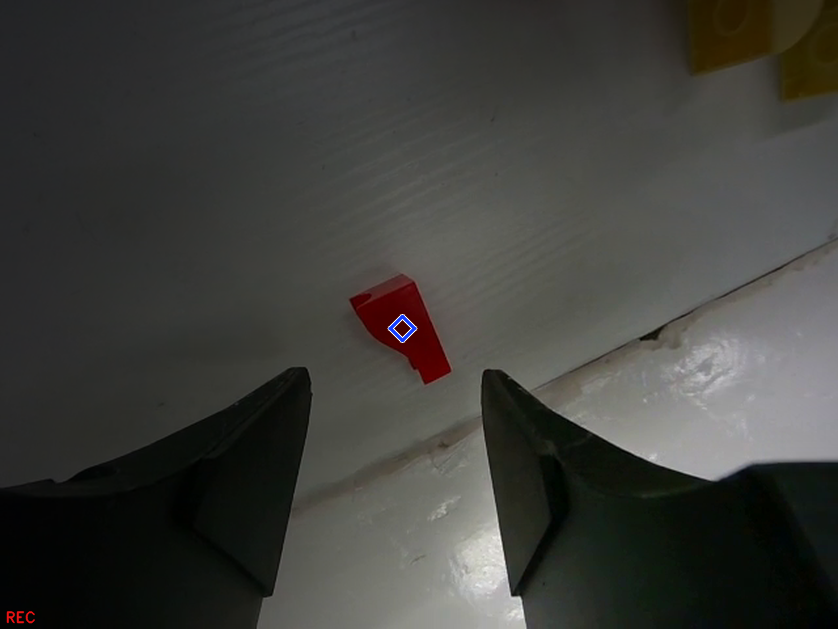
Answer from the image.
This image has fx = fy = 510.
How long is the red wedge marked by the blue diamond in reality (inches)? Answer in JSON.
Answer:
{"value_in": 1.3}
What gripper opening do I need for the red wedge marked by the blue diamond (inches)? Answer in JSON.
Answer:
{"value_in": 0.6}
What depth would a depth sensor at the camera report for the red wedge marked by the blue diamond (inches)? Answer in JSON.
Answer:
{"value_in": 6.0}
